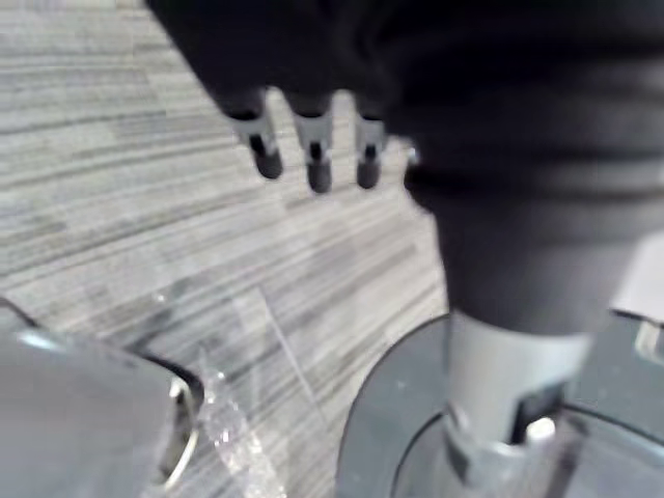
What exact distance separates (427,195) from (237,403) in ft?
1.738

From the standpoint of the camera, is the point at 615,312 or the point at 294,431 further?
the point at 294,431

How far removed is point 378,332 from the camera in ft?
2.312

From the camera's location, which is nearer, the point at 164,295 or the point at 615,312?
the point at 615,312

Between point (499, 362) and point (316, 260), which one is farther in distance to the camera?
point (316, 260)

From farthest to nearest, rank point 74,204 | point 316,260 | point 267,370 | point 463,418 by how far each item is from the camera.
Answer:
point 316,260 → point 267,370 → point 74,204 → point 463,418

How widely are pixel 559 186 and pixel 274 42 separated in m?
0.069

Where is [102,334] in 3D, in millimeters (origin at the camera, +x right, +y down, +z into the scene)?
(-318, 106, 418)

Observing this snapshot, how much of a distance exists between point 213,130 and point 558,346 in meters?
0.618

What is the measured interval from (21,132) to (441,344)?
57.8cm

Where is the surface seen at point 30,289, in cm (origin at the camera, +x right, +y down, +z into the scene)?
(-38.3, 4.3, 38.6)

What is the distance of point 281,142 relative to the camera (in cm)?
64.5

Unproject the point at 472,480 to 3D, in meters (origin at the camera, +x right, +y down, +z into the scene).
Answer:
(0.049, 0.083, 0.115)

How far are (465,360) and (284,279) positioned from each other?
526 mm

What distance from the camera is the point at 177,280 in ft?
1.588

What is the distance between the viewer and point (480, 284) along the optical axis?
7.0 centimetres

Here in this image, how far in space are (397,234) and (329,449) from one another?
1.652ft

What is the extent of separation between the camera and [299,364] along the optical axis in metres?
0.574

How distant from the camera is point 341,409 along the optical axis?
611 millimetres

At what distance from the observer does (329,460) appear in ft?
1.885

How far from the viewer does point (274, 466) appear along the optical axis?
51.5 centimetres

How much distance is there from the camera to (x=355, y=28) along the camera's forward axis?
0.204 feet

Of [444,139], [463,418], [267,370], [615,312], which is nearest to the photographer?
[444,139]
